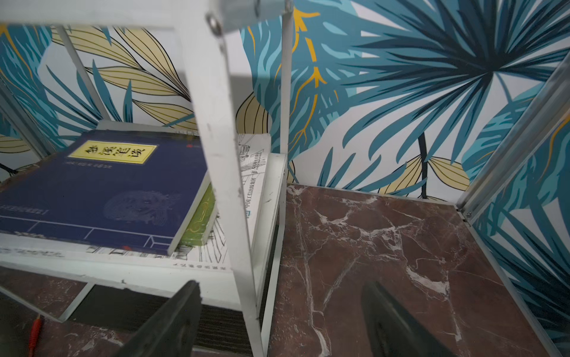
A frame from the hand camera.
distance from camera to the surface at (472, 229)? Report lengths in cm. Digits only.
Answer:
43.4
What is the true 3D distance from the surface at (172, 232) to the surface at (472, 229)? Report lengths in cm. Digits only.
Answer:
57.9
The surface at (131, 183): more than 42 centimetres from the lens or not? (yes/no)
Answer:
no
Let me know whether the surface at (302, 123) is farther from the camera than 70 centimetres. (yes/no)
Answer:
no
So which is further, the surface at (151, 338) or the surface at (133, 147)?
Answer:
surface at (133, 147)
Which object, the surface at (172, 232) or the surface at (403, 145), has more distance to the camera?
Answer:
surface at (403, 145)
